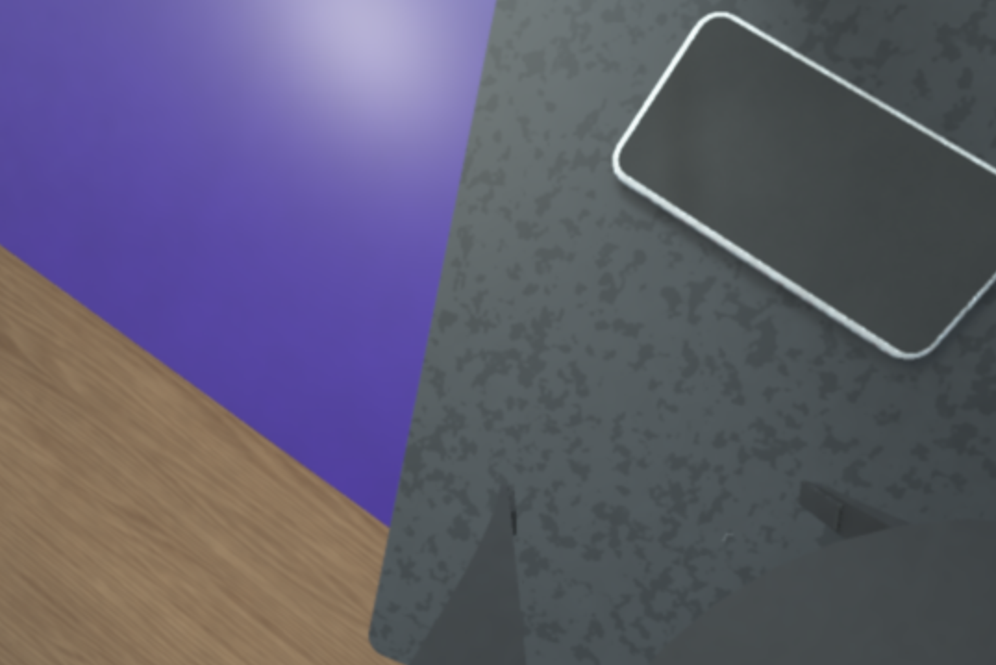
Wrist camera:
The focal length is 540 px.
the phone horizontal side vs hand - right
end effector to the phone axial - 3.2 in
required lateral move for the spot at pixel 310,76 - left
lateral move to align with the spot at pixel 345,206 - left: 5.1 in
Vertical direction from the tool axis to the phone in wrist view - up
